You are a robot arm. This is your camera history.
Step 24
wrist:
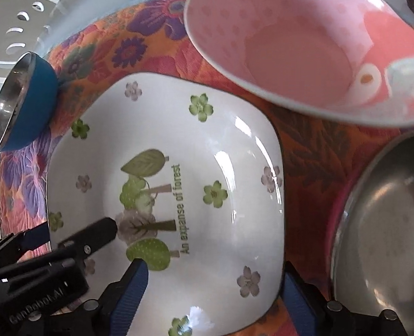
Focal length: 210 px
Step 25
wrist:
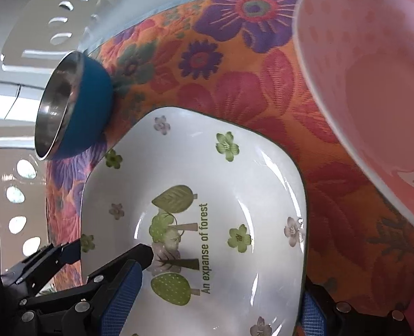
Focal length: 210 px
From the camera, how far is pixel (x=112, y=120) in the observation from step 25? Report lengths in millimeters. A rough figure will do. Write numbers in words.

two hundred four millimetres

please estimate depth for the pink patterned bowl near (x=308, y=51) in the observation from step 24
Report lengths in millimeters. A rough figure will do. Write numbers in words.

one hundred thirty-three millimetres

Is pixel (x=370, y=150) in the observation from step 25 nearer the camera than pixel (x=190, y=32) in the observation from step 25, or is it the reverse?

pixel (x=370, y=150) in the observation from step 25

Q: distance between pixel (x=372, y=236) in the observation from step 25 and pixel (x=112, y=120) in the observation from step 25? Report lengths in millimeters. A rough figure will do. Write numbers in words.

two hundred forty-four millimetres

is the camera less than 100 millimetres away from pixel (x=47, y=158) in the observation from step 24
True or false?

false

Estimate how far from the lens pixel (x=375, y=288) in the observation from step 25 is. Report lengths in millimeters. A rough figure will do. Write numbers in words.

eighty-five millimetres

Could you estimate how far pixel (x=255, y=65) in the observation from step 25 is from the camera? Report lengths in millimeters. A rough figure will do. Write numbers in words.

one hundred thirty-seven millimetres

